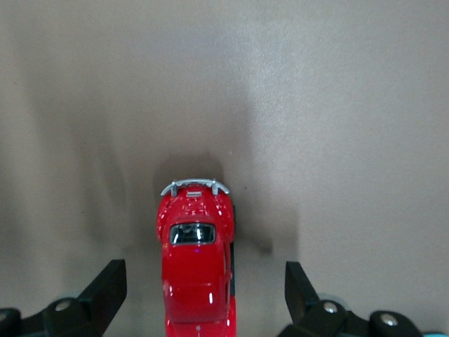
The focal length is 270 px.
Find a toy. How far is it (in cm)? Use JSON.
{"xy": [195, 225], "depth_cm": 13.6}
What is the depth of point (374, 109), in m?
0.16
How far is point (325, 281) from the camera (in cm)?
18.6
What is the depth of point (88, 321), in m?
0.10
